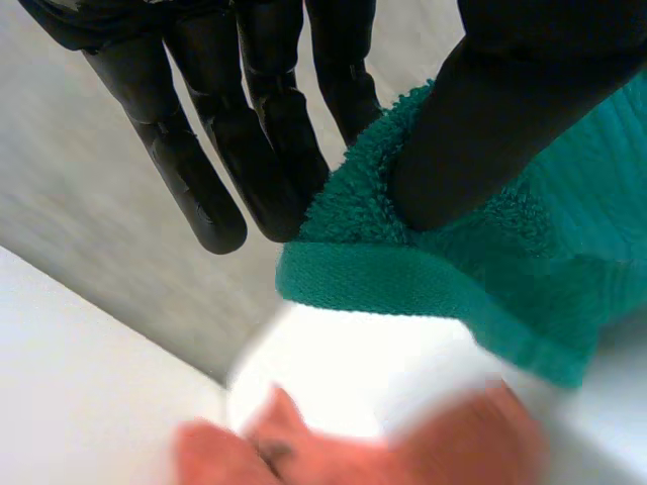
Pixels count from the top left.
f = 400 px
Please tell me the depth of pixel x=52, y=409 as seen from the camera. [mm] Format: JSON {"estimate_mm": 399}
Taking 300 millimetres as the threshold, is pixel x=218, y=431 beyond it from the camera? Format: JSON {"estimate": true}
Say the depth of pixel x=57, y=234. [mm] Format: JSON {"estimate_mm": 579}
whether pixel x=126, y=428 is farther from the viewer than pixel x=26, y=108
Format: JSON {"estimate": false}
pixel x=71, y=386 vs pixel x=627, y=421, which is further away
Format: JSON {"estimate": "pixel x=71, y=386"}
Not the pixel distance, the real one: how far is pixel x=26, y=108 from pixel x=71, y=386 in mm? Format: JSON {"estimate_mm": 377}
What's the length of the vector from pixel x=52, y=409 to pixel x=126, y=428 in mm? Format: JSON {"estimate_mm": 78}
